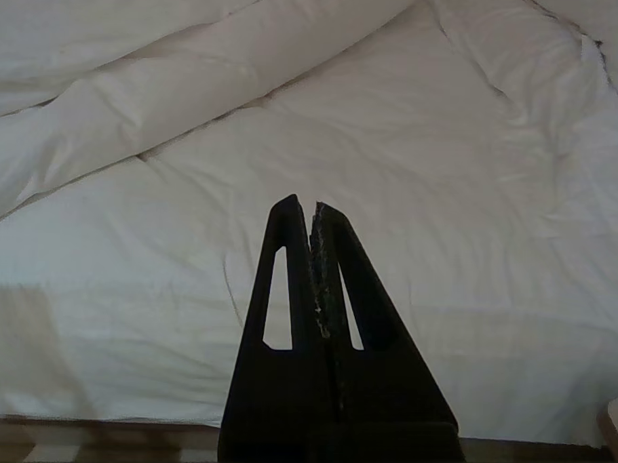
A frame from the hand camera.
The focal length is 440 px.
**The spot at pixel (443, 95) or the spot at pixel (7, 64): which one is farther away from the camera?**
the spot at pixel (443, 95)

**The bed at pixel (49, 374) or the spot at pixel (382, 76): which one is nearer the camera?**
the bed at pixel (49, 374)

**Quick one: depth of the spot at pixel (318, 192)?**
466 millimetres

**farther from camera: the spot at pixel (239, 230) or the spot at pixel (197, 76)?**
the spot at pixel (197, 76)

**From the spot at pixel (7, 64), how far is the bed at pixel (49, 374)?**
318 millimetres

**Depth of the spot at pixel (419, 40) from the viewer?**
794 millimetres

